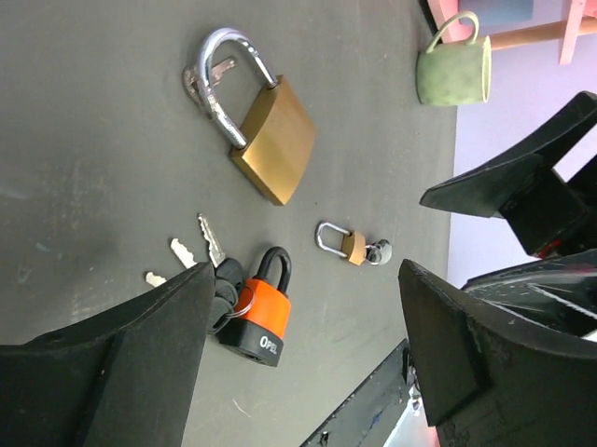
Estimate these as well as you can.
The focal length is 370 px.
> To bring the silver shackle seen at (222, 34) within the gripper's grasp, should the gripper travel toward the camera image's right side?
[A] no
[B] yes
[A]
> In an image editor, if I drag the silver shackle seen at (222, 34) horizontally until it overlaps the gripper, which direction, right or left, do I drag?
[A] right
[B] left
[A]
